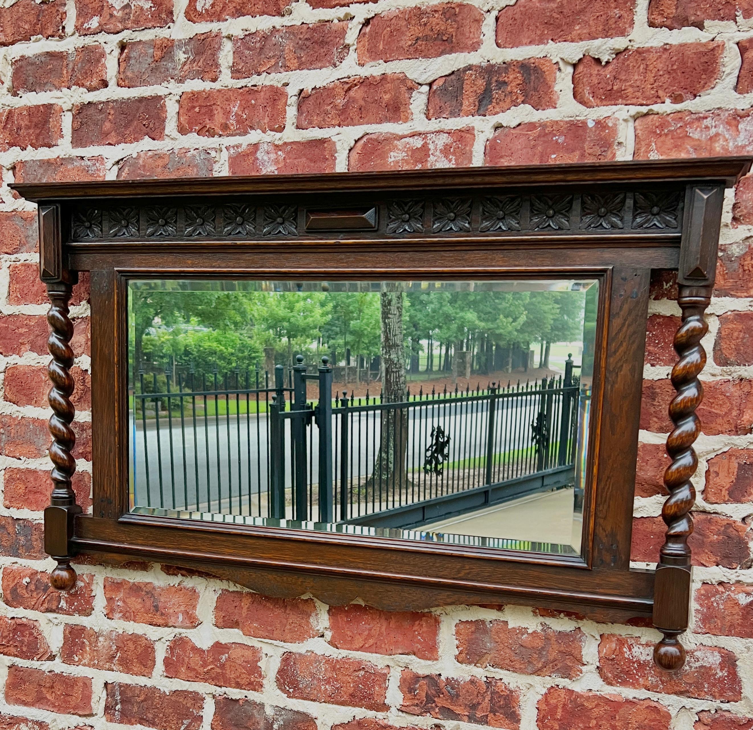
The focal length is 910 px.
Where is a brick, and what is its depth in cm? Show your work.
Location: (649, 75)
Endpoints: (574, 86), (720, 64)
Size in pixels = √((720 − 574)² + (86 − 64)²) = 148 px
Real size ≈ 19.9 cm
Distance from the camera = focal length × real size / size in pixels = 910 × 19.9 / 148 = 122.4 cm
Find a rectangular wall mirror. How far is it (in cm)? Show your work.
Location: (365, 406)
Endpoints: (128, 395), (587, 418)
Size in pixels = √((587 − 128)² + (418 − 395)²) = 460 px
Real size ≈ 67.8 cm
Distance from the camera = focal length × real size / size in pixels = 910 × 67.8 / 460 = 134.1 cm
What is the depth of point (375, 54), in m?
1.30
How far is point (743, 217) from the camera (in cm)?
121.1
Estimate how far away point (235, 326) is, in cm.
136.7
